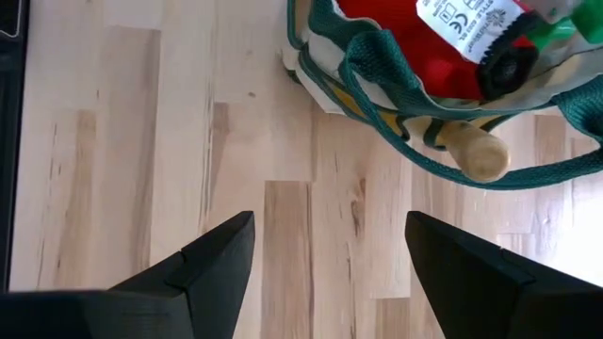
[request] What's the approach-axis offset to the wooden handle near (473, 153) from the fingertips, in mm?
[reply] 7 millimeters.
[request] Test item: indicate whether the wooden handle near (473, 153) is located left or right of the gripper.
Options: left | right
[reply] right
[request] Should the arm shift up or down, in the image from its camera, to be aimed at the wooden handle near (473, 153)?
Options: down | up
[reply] up
